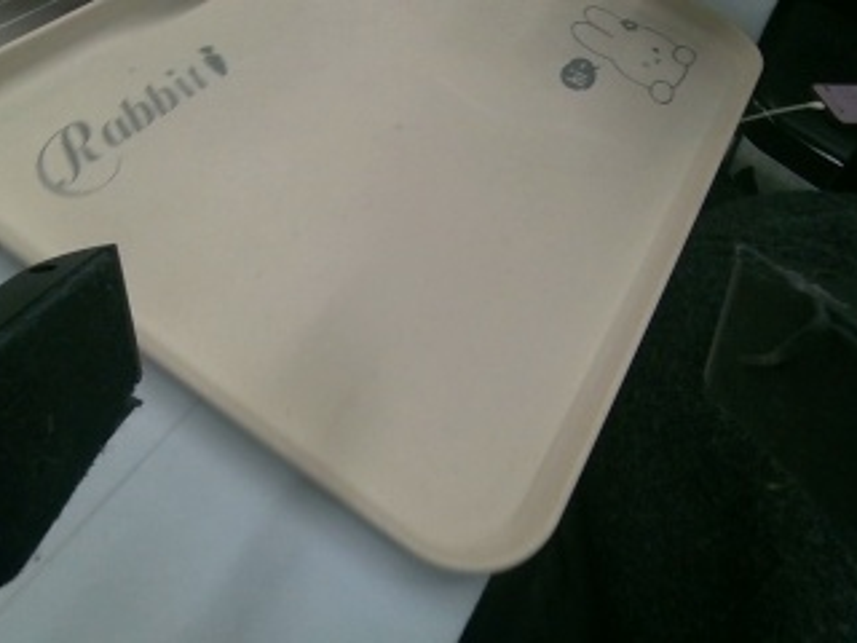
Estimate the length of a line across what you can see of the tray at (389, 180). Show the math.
Real size ≈ 27.4 cm
Edges: (27, 38), (646, 320)
Apparent size = √((646 − 27)² + (320 − 38)²) = 680 px
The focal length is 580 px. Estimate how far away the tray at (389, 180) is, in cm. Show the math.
Depth = focal length × real size / apparent size = 580 × 27.4 / 680 = 23.4 cm
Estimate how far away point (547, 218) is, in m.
0.26
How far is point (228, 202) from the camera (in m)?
0.23
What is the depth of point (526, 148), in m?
0.28
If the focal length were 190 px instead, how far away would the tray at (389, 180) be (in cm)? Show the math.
Depth = focal length × real size / apparent size = 190 × 27.4 / 680 = 7.7 cm
